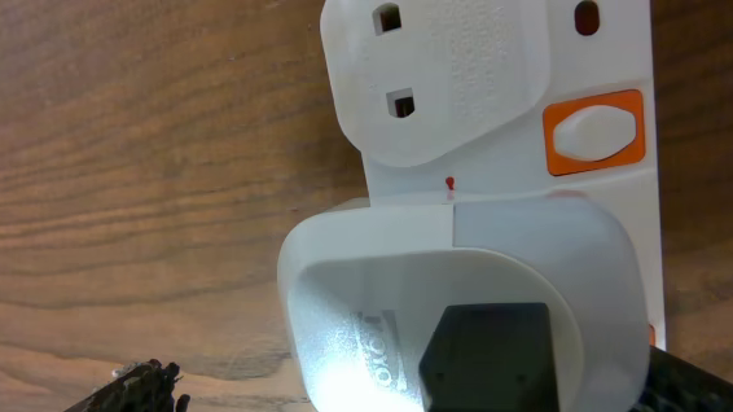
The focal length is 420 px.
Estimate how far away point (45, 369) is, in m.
0.210
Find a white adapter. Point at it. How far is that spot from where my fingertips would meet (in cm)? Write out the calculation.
Where the fingertips would meet: pixel (364, 385), depth ~ 9.5 cm
White adapter: pixel (494, 90), depth ~ 8.8 cm
Forward = object depth - fingertip depth = 8.8 - 9.5 = -0.7 cm
Right of the fingertips ~ 2.7 cm
Down from the fingertips ~ -6.4 cm
Total distance = sqrt(forward**2 + right**2 + down**2) = sqrt((-0.7)**2 + 2.7**2 + (-6.4)**2) = 7.0 cm
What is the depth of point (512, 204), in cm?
7.4
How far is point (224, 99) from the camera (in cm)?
14.1
